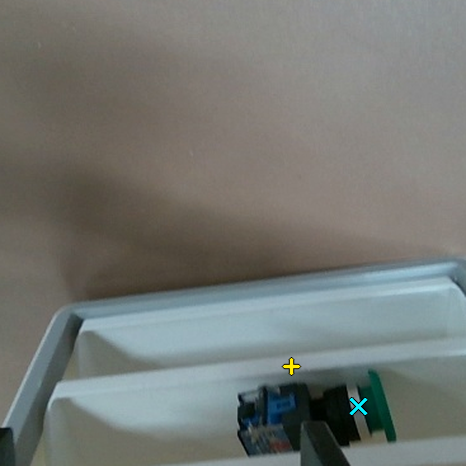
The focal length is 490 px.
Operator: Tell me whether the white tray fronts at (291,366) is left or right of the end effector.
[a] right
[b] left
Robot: [a] right
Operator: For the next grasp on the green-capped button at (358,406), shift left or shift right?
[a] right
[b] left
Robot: [a] right
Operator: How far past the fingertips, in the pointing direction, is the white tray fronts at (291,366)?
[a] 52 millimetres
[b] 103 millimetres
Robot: [b] 103 millimetres
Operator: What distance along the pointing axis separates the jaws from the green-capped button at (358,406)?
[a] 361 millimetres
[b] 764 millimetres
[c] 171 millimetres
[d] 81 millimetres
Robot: [d] 81 millimetres
